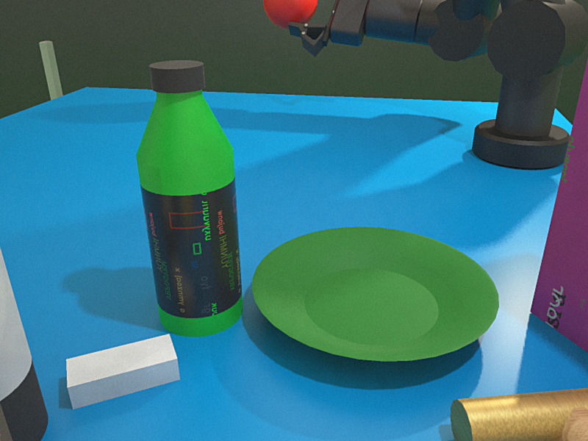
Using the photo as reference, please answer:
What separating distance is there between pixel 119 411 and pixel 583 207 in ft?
0.950

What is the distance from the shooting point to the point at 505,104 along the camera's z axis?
0.625 meters

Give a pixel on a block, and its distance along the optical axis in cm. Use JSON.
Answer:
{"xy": [121, 370], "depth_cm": 29.2}

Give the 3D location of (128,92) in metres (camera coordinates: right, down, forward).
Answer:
(-0.321, -0.248, 1.018)

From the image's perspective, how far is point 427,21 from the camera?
0.738 metres

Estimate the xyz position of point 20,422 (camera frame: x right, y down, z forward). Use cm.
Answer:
(-13.2, 9.7, 25.2)

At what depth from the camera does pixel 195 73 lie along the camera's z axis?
288 mm

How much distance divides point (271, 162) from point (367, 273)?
0.928 feet

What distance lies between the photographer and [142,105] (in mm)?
924

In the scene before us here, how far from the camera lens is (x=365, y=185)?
22.74 inches

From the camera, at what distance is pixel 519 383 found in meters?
0.302

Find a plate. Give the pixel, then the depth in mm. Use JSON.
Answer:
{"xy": [375, 294], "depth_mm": 378}

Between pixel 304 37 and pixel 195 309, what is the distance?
55.1cm

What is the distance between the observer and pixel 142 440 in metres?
0.268

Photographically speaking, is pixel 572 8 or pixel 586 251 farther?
pixel 572 8

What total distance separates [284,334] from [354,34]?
54.9cm

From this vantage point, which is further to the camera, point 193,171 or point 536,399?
point 193,171

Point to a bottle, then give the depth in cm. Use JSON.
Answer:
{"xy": [189, 205], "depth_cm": 30.2}

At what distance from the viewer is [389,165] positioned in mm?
637
